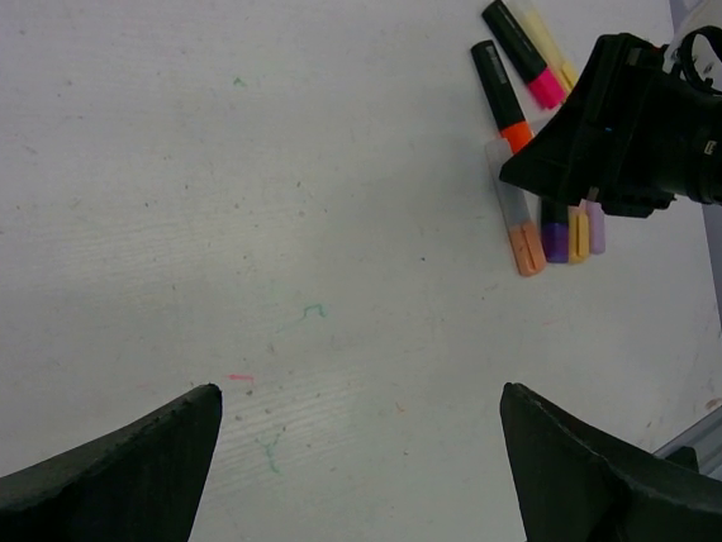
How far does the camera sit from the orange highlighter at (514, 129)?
Depth: 41.6 cm.

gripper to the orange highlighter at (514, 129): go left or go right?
Right, as far as I can tell.

